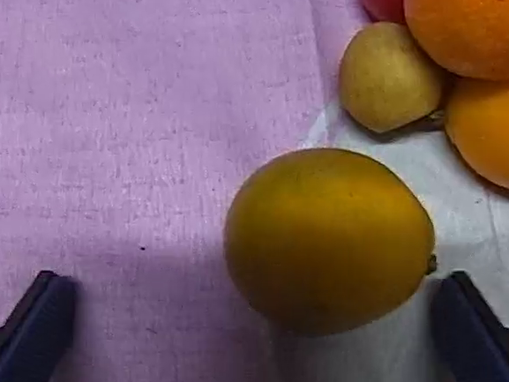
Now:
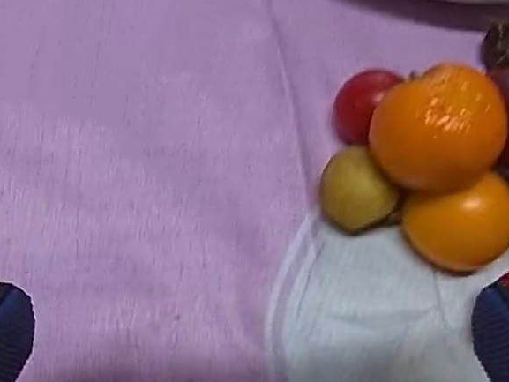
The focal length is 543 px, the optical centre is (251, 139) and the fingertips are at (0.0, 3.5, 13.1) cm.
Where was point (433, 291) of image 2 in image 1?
[486, 219]
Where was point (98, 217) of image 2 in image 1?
[51, 119]
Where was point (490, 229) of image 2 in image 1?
out of view
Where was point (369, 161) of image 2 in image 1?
[404, 39]
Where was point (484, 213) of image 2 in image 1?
out of view
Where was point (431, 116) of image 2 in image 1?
out of view
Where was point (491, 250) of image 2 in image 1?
out of view
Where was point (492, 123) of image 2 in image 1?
out of view
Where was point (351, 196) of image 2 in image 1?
[380, 85]
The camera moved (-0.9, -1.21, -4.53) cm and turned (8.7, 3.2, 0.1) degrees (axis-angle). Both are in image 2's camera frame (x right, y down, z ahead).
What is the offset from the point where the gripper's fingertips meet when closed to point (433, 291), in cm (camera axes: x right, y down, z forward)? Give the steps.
In image 1: (486, 219)
Lens distortion: significant, but it mostly cancels in the depth
Corrected for the turn = (486, 219) rotated by (-8.7, -3.2, -0.1) degrees = (458, 303)
Parallax in x = 458 - 433 = 25 px
Pixels from centre = 458 - 251 = 207 px
Depth = (focal length × move right - pixels from centre × move ahead) / parallax = (543 × (-0.9) - 207 × (-4.53)) / 25 = (-488.7 - (-937.71)) / 25 = 449.01 / 25 = 18.0 cm
Right of the camera ≈ 6.5 cm
Down from the camera ≈ 5.4 cm
From the fingertips = (right, down, depth) - fingertips = (6.5, 5.4, 18.0) - (0.0, 3.5, 13.1) = (6.5, 1.9, 4.9) cm
If I closed now, would that point be between the fingertips? no
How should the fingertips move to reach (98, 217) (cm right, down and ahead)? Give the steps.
In image 1: (51, 119)
Lens distortion: small
Corrected for the turn = (51, 119) rotated by (-8.7, -3.2, -0.1) degrees = (14, 203)
Parallax in x = 14 - 98 = -84 px
Pixels from centre = 14 - 251 = -237 px
Depth = (focal length × move right - pixels from centre × move ahead) / parallax = (543 × (-0.9) - (-237) × (-4.53)) / (-84) = (-488.7 - 1073.61) / (-84) = -1562.31 / (-84) = 18.6 cm
Right of the camera ≈ -5.4 cm
Down from the camera ≈ 2.8 cm
From the fingertips = (right, down, depth) - fingertips = (-5.4, 2.8, 18.6) - (0.0, 3.5, 13.1) = (-5.4, -0.7, 5.5) cm
If I closed now, would that point be between the fingertips? no
